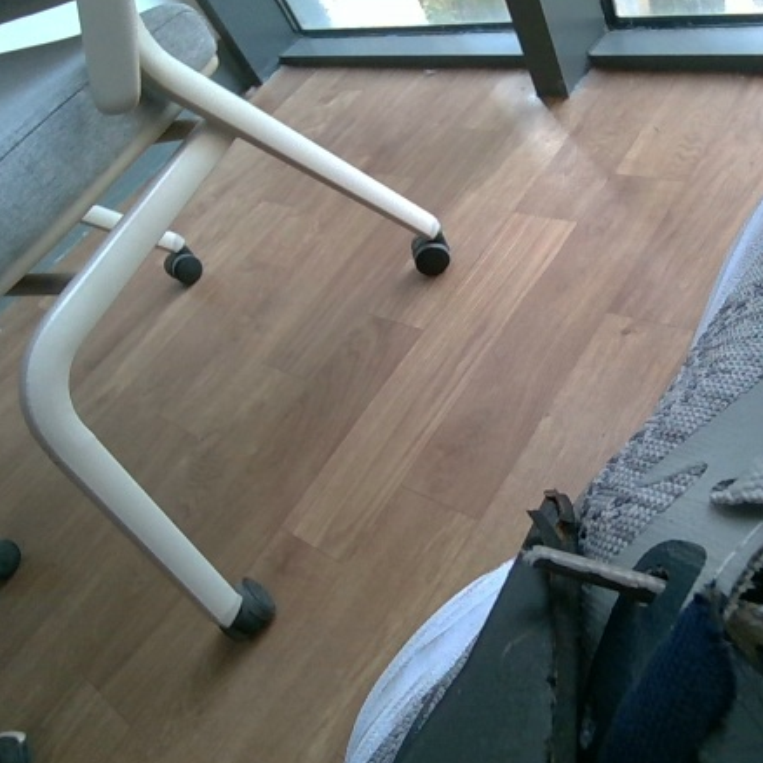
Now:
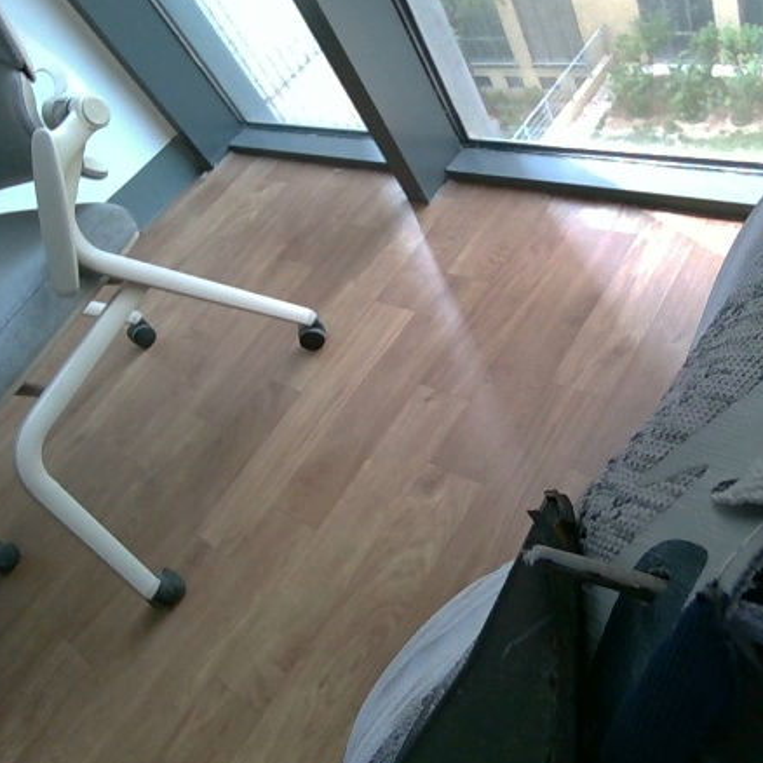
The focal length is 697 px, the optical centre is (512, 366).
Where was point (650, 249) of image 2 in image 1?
hidden
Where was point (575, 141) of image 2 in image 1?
hidden
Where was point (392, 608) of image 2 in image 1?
hidden
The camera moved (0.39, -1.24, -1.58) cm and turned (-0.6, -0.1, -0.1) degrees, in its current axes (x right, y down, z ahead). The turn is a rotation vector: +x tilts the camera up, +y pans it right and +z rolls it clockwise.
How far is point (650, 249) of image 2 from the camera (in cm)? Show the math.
Match in image 1: hidden, so can't triangulate
Estimated depth ≈ 117.8 cm
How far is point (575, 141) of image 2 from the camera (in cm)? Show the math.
Match in image 1: hidden, so can't triangulate
Estimated depth ≈ 141.0 cm
